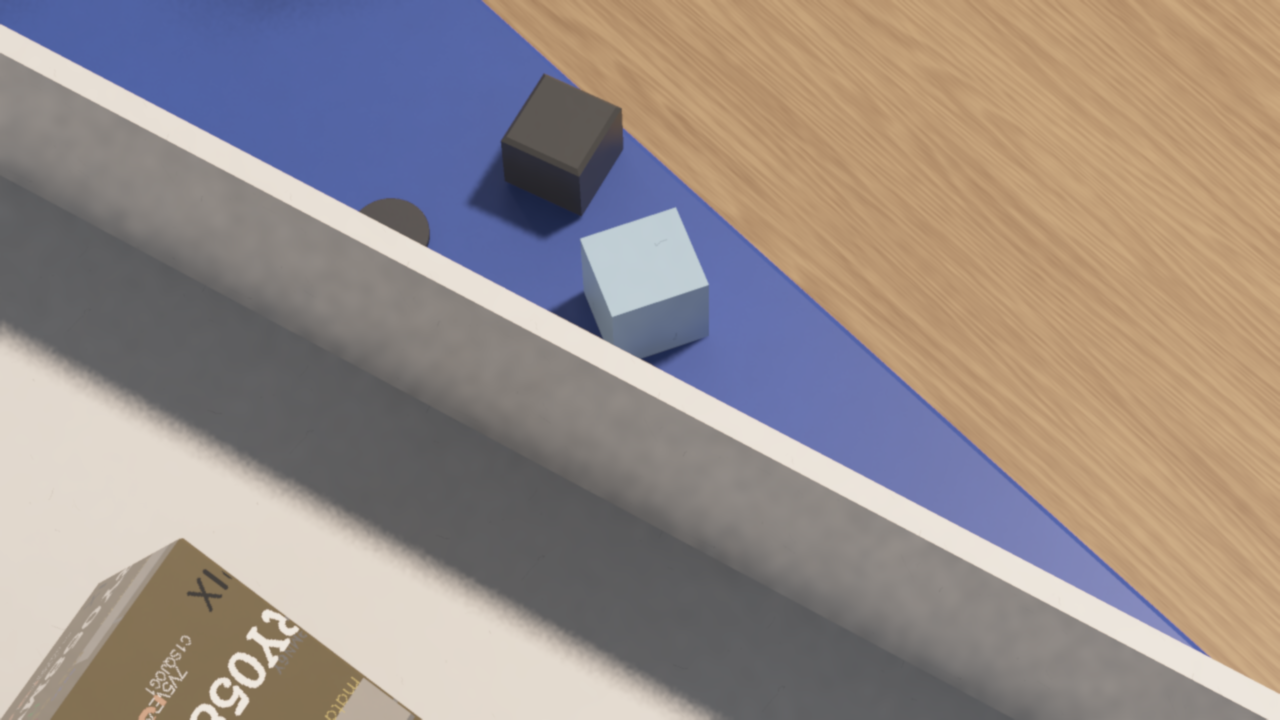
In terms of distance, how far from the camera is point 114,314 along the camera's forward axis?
0.898m

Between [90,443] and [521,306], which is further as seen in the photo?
[90,443]

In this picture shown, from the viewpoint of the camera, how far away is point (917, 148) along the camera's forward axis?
200.9 centimetres

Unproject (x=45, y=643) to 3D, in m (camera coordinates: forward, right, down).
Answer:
(0.857, -0.143, 0.068)

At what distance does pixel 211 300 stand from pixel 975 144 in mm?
1155

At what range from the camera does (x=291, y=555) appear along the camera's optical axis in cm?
86.7

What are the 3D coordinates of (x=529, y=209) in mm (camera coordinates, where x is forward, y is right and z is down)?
(915, -28, -39)

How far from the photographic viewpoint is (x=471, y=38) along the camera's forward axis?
3.082 ft

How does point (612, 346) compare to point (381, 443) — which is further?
point (381, 443)

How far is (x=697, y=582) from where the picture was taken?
2.826 ft

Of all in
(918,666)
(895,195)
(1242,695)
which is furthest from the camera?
(895,195)

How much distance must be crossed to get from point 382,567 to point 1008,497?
15.5 cm

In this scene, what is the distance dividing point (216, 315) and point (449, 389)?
0.069 meters

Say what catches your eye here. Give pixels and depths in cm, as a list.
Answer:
- block (646, 285): 87.4 cm

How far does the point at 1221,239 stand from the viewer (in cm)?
197.9

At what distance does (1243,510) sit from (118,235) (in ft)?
3.616

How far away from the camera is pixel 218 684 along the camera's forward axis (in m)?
0.760

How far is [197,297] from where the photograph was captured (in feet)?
2.952
